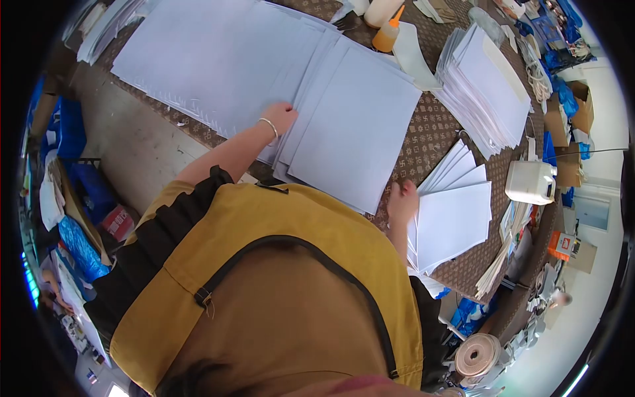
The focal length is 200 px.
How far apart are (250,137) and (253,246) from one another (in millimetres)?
215

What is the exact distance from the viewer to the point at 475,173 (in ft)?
2.050

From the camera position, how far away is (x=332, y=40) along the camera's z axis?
1.492 feet

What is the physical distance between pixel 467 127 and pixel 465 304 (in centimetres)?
199.5

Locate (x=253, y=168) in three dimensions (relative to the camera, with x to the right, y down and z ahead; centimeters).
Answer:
(-19.1, -6.8, 50.2)

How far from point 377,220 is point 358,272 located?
38.3 cm

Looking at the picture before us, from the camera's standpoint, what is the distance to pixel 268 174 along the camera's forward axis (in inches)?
19.82

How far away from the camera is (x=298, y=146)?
462 millimetres

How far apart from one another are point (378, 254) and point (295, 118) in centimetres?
35.1

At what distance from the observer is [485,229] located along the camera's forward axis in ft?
2.217

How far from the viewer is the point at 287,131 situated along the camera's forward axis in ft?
1.471

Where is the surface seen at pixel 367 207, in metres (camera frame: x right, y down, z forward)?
(0.108, 0.035, 0.538)

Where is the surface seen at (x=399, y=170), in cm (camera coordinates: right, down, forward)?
(21.6, -7.3, 57.8)

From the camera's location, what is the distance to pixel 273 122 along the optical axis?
38.2 centimetres

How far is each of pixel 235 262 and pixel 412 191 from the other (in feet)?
1.573

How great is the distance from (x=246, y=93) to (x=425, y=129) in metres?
0.547

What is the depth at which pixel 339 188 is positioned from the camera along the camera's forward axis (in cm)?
51.5

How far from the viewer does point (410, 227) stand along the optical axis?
604 millimetres
